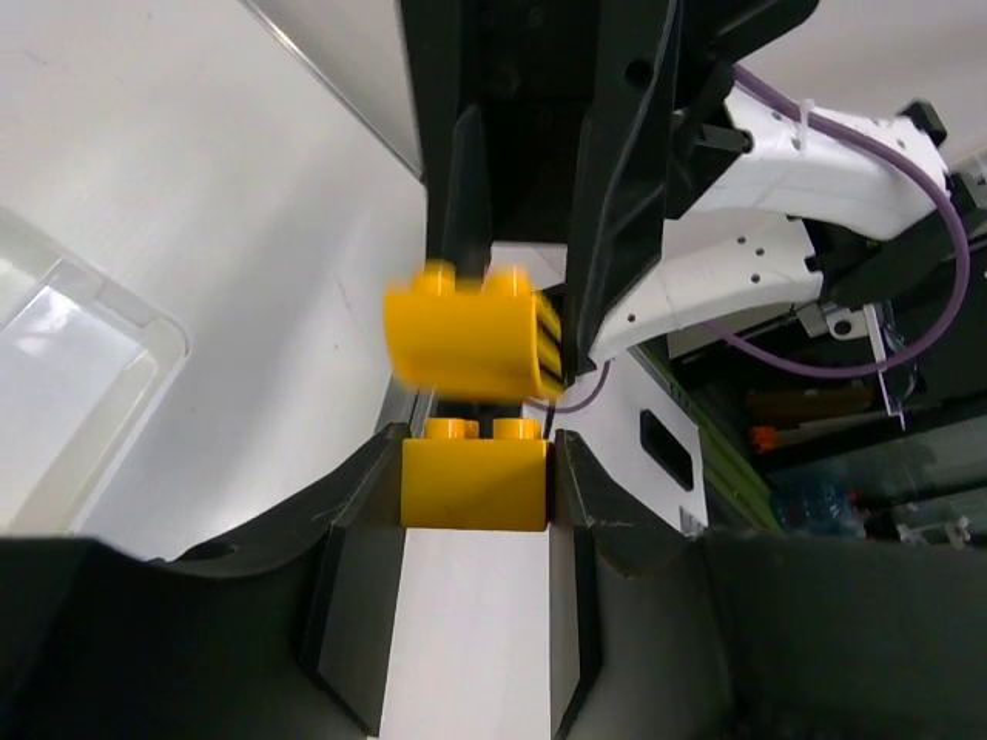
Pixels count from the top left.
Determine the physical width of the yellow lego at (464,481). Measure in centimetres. approximately 3.0cm
